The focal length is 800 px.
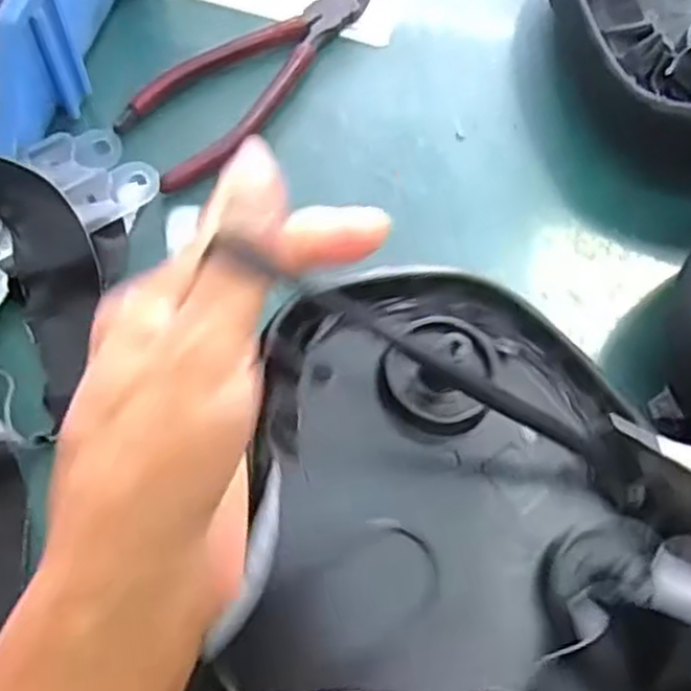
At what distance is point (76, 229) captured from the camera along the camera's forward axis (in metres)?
0.329

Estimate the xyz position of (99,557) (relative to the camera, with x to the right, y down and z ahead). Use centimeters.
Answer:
(-5.8, 5.0, 18.6)

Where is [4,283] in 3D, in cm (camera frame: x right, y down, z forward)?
(-14.3, -2.6, 32.7)

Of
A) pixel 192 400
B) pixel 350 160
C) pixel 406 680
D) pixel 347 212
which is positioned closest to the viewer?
pixel 192 400

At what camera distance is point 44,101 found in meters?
0.354

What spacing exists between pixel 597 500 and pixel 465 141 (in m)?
0.185

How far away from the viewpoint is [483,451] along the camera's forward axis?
287 mm

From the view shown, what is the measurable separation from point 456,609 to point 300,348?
0.334 ft

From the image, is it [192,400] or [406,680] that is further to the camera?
[406,680]

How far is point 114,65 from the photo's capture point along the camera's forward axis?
0.407 m

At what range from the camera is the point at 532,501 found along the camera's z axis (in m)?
0.282

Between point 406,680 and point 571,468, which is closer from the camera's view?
point 406,680

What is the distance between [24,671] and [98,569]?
0.028 m

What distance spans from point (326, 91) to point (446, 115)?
2.37 inches

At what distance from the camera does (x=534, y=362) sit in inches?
11.95

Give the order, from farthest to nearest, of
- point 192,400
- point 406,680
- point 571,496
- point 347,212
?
1. point 571,496
2. point 406,680
3. point 347,212
4. point 192,400

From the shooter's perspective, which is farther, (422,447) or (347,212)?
(422,447)

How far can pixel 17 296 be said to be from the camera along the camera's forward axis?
0.331m

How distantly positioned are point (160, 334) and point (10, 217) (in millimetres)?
161

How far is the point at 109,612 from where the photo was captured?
187mm

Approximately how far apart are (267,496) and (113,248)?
0.493 feet

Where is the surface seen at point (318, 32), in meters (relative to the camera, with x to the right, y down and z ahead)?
(-0.014, -0.156, 0.394)

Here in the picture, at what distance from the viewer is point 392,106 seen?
386 millimetres
